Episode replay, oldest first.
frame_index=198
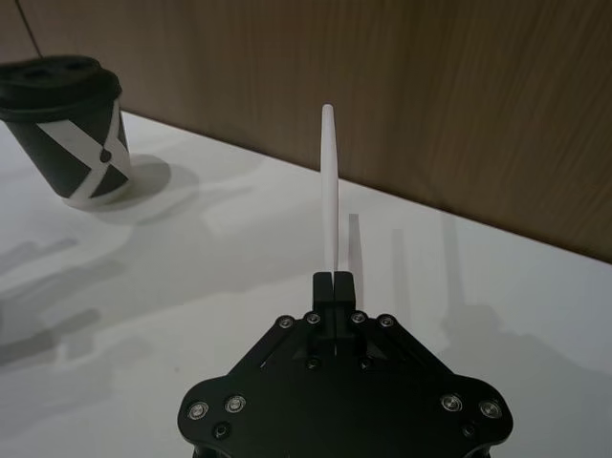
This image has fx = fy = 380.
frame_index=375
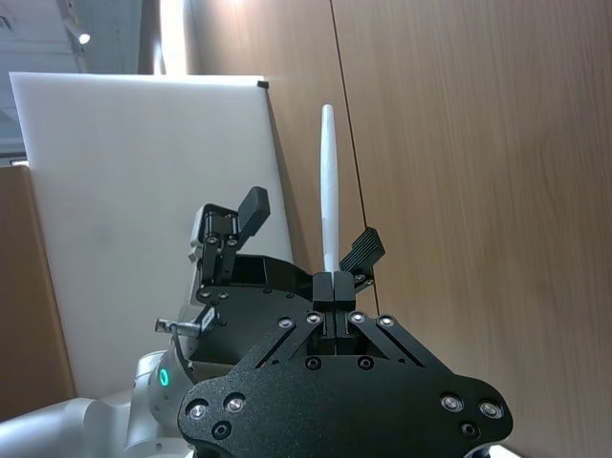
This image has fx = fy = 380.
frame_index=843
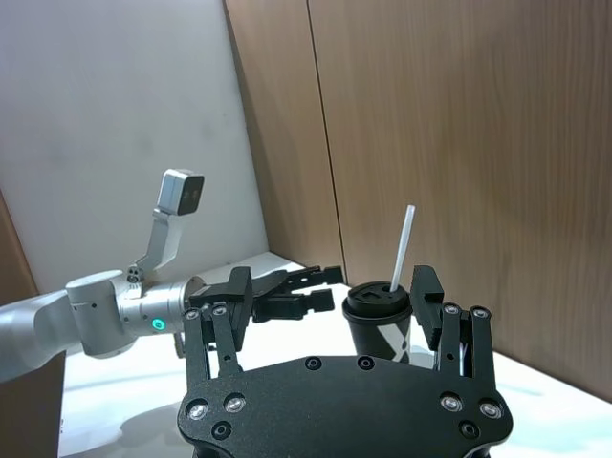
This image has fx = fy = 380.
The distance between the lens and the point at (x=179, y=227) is 39 cm.
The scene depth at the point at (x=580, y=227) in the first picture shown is 28 cm.
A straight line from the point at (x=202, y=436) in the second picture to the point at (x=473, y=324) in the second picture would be 47 cm long.
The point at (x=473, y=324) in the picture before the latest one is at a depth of 49 cm.
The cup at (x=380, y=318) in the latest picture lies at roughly 39 cm from the camera.
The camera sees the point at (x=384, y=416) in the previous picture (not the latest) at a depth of 10 cm.
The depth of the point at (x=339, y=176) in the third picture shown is 69 cm.
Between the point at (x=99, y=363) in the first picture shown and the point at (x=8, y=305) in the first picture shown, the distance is 9 cm.
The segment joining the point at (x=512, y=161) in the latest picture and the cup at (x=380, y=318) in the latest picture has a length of 22 cm.
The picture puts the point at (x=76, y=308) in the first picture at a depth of 25 cm.
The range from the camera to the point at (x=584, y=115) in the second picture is 34 cm.
